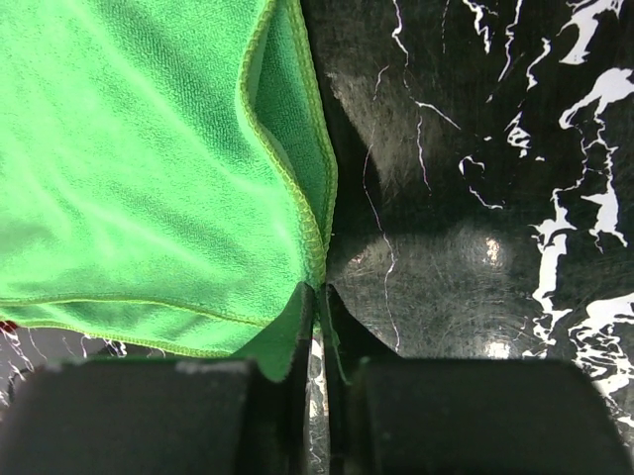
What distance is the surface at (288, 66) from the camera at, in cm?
14.0

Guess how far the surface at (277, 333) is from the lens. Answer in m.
0.095

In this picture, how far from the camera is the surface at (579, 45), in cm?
10.8

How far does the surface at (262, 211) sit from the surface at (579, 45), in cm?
12.4

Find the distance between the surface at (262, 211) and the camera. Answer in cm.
17.0

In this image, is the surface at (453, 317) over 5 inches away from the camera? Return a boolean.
True

